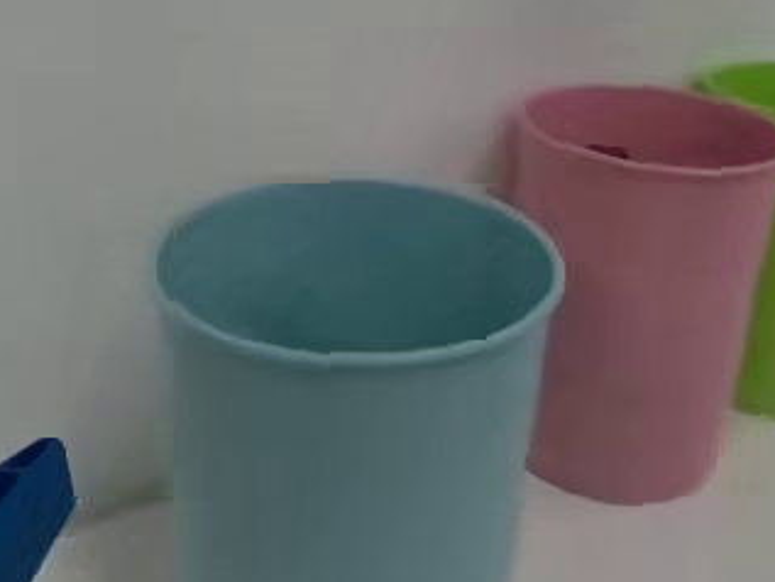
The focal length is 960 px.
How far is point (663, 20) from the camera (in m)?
0.655
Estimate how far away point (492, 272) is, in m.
0.424
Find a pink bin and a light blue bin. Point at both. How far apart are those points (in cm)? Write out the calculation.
Pink bin: pixel (661, 228), depth ≈ 50.7 cm
Light blue bin: pixel (350, 419), depth ≈ 31.7 cm
Difference in the image plane ≈ 15.5 cm
Depth difference = 50.7 - 31.7 = 19.0 cm
Distance = √(difference in the image plane² + depth difference²) = √(15.5² + 19.0²) = 24.5 cm
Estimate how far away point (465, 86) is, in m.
0.584
